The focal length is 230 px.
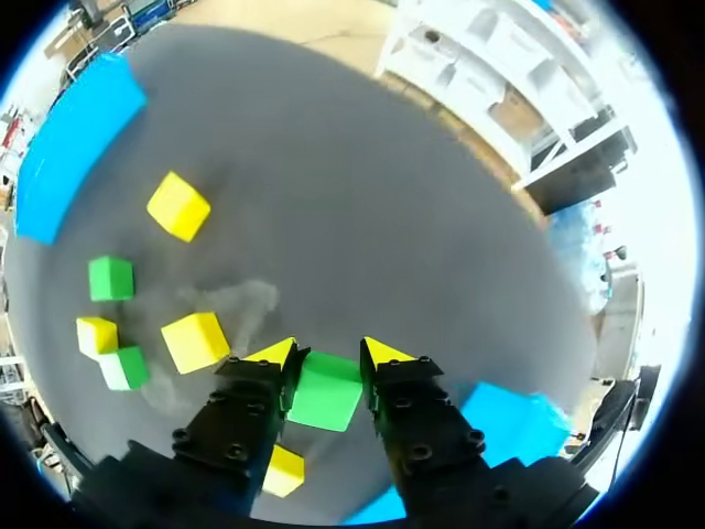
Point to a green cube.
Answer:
(325, 390)

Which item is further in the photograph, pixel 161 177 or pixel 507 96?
pixel 507 96

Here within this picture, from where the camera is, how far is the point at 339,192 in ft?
0.536

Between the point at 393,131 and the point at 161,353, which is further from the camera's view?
the point at 393,131

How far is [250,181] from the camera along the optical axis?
0.516 feet

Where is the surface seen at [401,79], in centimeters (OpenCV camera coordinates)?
(37.3, -105.2, 104.7)

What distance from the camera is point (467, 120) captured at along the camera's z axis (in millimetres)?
960

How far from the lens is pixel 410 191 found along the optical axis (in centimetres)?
17.0

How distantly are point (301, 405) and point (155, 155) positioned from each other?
232 mm

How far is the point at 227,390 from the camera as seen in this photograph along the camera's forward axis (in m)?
0.074

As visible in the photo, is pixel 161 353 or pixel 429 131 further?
pixel 429 131

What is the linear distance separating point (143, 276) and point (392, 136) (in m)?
0.237

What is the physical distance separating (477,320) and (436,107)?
135.1cm

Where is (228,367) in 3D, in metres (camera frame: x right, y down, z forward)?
(-0.047, 0.047, 0.083)

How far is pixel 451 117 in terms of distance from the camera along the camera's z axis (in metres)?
1.055

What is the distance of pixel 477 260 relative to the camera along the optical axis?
170mm

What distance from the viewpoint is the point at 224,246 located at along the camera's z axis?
0.149 meters

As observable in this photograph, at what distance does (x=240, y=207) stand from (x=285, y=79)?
141 mm
